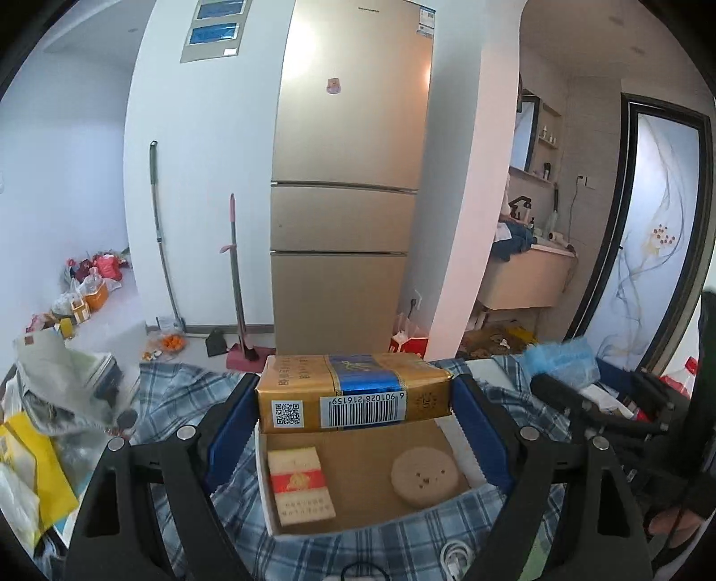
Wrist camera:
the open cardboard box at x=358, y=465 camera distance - 27.8 cm
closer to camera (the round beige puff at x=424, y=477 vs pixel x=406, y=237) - the round beige puff at x=424, y=477
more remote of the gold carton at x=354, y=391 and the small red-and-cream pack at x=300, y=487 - the small red-and-cream pack
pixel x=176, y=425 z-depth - 25.5 cm
